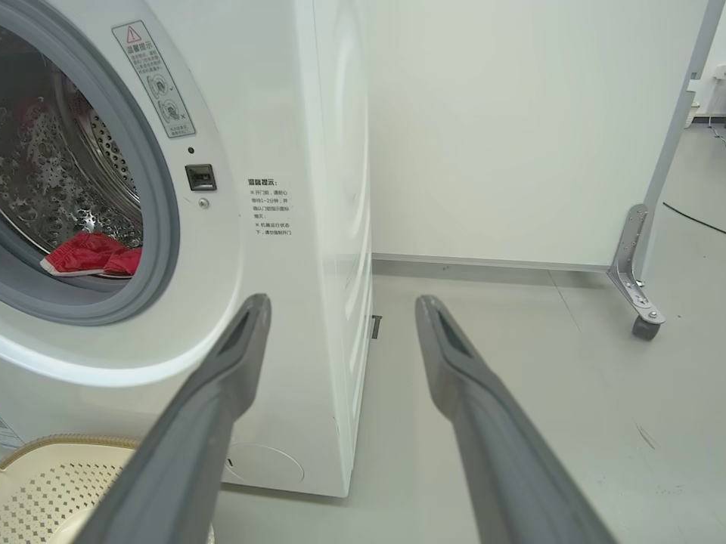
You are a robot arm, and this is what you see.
What's the distance to the surface at (696, 502) from the camera position?
Answer: 19.6 in
What's the distance to the surface at (26, 499) from the camera position?
Answer: 15.8 in
What's the distance to the surface at (656, 285) from the camera position?
Answer: 37.2 in
What's the distance to the surface at (291, 402) from the camera position?
Answer: 15.3 in
What's the distance to the surface at (26, 516) from the camera position?
Answer: 15.6 in
What's the distance to the surface at (38, 364) from the camera position?
Answer: 15.8 in
How far off is the surface at (26, 516) from the surface at (658, 319)?
Answer: 42.8 in
What distance separates the surface at (658, 319) from the camera?
Answer: 29.8 in
